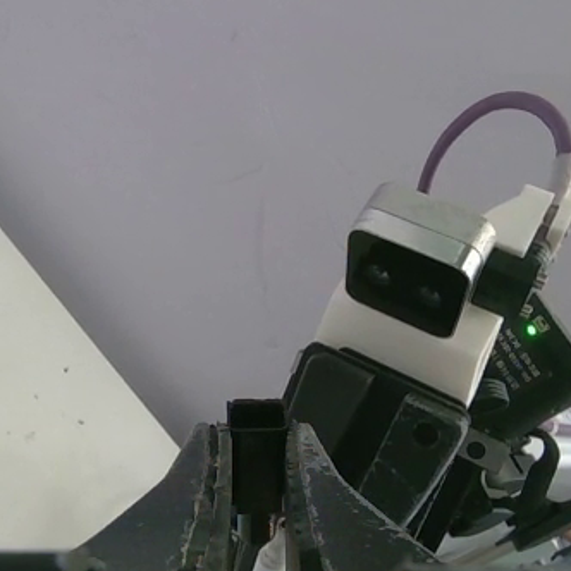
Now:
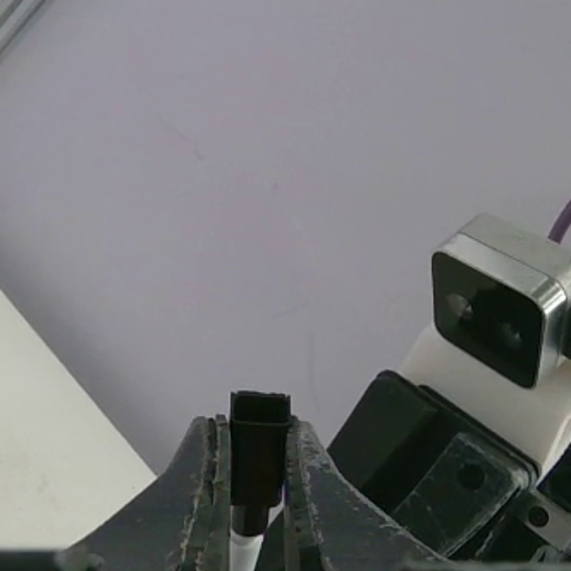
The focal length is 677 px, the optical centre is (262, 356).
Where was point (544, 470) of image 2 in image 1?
moved
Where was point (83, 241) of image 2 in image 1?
[17, 84]
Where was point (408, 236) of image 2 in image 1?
[374, 107]
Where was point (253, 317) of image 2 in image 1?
[203, 183]
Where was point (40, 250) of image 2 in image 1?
out of view
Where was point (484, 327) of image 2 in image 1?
moved
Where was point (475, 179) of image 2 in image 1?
[450, 51]
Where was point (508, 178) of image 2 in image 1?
[484, 52]
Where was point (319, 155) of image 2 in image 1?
[286, 7]
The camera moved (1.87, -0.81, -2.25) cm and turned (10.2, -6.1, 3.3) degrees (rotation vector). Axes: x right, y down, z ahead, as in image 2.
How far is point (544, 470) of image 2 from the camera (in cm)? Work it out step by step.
In image 1: it moved, so can't triangulate
Estimated depth: about 20.4 cm
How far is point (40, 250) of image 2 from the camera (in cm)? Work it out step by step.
In image 1: out of view, so can't triangulate
Estimated depth: about 83.0 cm
